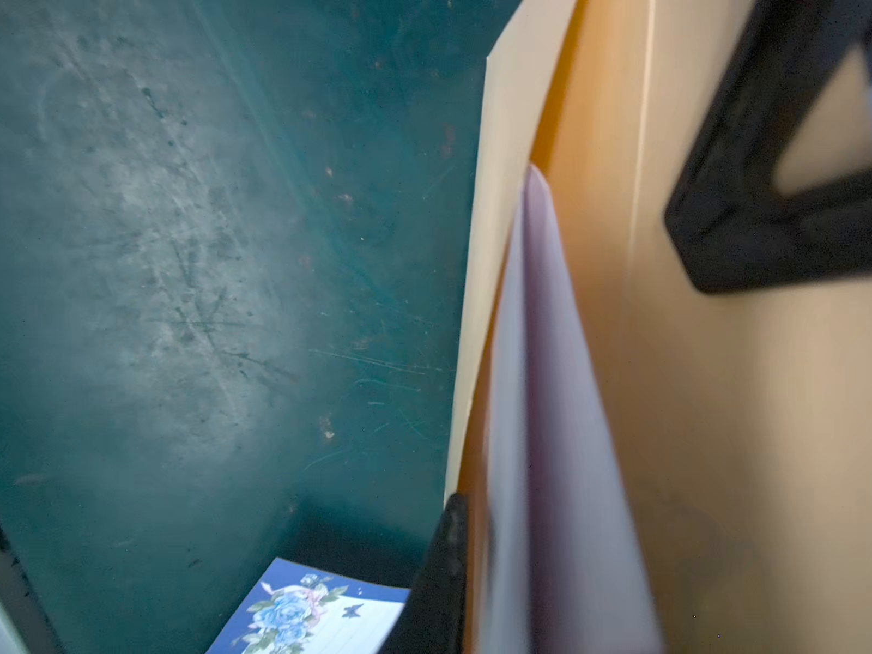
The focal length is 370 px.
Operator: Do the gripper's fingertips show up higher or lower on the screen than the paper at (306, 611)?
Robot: In the picture, the gripper's fingertips appear higher than the paper at (306, 611).
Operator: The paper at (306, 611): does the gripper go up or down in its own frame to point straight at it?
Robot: It's down in the gripper's frame.
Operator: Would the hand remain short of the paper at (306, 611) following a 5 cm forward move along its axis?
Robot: No
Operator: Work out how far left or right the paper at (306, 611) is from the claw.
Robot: Just about 8.9 cm left.
